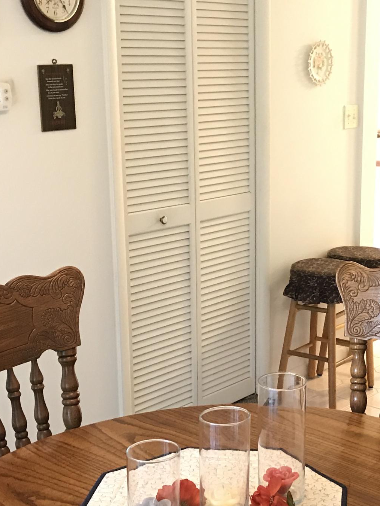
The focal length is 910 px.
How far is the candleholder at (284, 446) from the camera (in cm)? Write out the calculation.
Opposite edges: (297, 374), (296, 505)
Actual size ≈ 25.3 cm
Apparent size = sqrt((297 - 296)^2 + (505 - 374)^2) = 131 px
Distance from the camera = focal length * actual size / apparent size = 910 * 25.3 / 131 = 175.7 cm
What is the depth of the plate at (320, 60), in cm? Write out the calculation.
Opposite edges: (319, 40), (319, 85)
Actual size ≈ 20.4 cm
Apparent size = 85 - 40 = 45 px
Distance from the camera = focal length * actual size / apparent size = 910 * 20.4 / 45 = 412.5 cm
